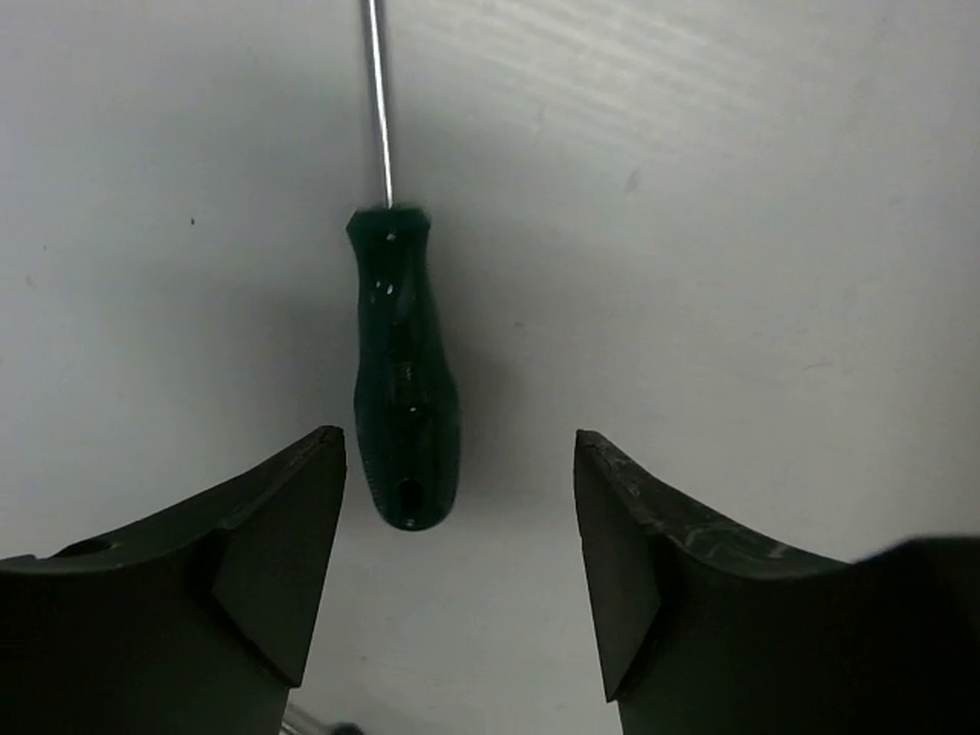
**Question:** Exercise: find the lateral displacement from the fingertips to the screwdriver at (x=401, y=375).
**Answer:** left by 0.6 inches

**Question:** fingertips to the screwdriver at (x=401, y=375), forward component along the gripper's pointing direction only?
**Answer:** 0.9 inches

